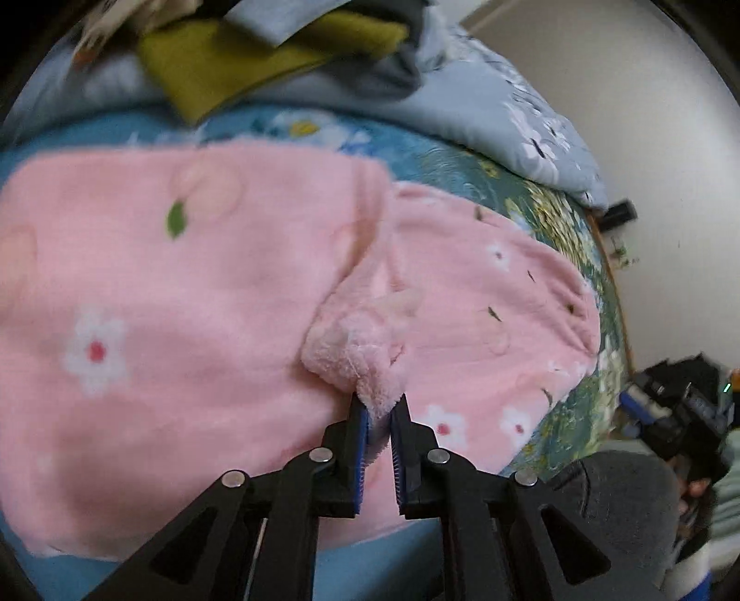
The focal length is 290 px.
how much deeper in the frame is the surface at column 447, row 199 than the surface at column 450, row 372
In meters, please. A rough figure will do. Digits only.
0.04

Estimate the true distance between the surface at column 540, row 413 and the surface at column 282, row 108. In meters, please. A rough figure will do. Digits only.
0.32

how far away is the surface at column 194, row 378 from the camera in this shot
In meters, please. A rough figure will do. Digits only.
0.09

distance from camera to the surface at column 282, row 108 (meters)? A rough figure will do. Digits only.
0.17

